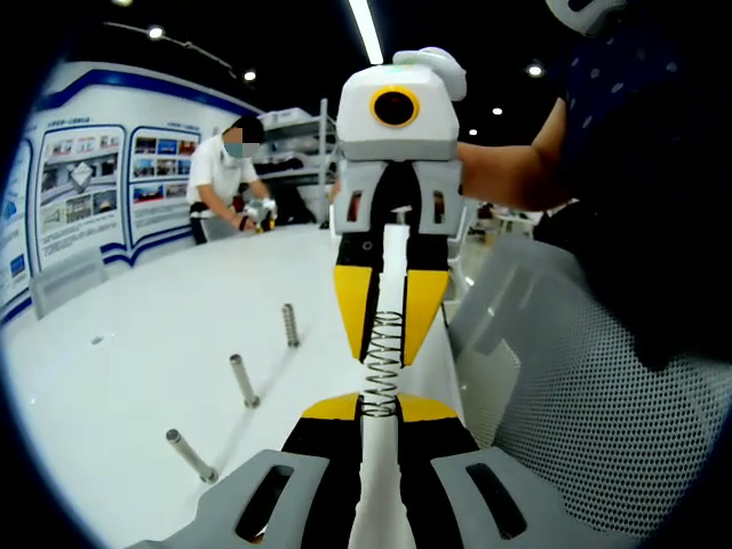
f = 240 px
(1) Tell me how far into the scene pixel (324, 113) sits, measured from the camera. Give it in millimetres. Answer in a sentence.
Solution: From where the picture was taken, pixel (324, 113) is about 1747 millimetres away.
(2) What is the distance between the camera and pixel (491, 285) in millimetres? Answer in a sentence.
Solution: From the lens, pixel (491, 285) is about 288 millimetres away.
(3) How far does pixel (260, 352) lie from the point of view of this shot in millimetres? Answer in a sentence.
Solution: Seen from the camera, pixel (260, 352) lies at a depth of 280 millimetres.
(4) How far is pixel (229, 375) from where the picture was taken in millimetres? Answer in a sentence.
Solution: The distance from the camera to pixel (229, 375) comes out to 230 millimetres.
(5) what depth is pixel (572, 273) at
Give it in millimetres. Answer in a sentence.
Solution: Along the camera's viewing axis, pixel (572, 273) is 165 millimetres out.
